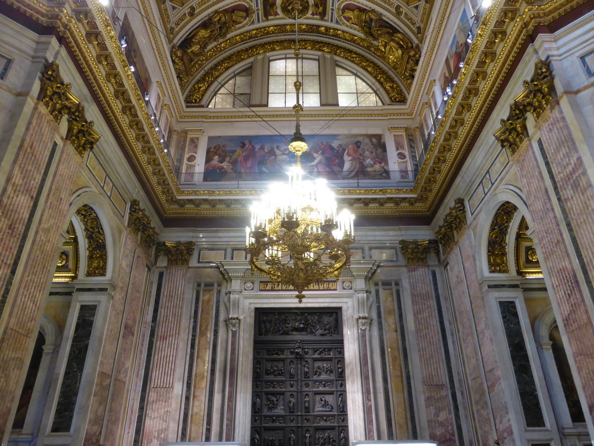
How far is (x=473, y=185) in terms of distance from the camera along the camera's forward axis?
801 centimetres

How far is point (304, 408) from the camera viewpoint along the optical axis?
345 inches

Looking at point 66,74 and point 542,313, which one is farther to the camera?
point 542,313

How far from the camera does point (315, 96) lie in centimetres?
1217

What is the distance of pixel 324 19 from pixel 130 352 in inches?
375

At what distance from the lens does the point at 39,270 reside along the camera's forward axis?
5.36m

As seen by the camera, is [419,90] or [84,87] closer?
[84,87]

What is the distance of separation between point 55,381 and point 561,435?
740 centimetres

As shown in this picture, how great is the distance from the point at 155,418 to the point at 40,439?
2.09 m

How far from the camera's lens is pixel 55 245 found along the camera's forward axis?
5699mm

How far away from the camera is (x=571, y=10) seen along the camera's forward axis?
5.50 meters

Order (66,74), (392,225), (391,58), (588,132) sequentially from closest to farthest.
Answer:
(588,132) < (66,74) < (392,225) < (391,58)

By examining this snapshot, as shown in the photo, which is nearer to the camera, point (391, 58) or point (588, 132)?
point (588, 132)

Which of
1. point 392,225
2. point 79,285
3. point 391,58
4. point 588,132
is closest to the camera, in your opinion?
point 588,132

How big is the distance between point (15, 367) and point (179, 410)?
4122 millimetres

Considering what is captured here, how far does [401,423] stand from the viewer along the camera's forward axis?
27.4 feet

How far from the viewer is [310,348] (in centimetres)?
925

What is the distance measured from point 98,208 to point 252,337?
379 centimetres

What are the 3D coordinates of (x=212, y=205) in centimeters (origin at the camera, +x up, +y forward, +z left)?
(36, 997, 179)

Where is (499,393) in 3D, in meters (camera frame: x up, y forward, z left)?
(-2.52, 6.96, -3.00)

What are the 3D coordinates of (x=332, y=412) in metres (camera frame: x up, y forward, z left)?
(-3.50, 8.69, -0.66)

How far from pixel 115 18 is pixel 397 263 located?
22.4 feet

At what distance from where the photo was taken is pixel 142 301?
29.6 feet
